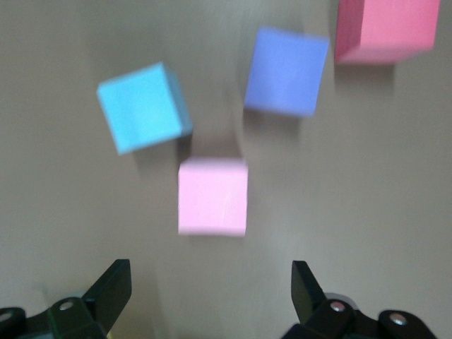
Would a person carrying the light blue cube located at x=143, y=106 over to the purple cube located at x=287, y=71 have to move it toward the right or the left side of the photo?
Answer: right
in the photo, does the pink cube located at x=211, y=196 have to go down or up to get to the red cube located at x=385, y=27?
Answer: up
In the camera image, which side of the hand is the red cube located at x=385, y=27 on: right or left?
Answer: right
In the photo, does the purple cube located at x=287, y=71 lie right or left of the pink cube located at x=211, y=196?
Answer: right
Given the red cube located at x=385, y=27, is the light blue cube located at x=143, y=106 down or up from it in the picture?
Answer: down
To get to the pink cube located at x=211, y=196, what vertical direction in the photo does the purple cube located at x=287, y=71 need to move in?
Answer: down
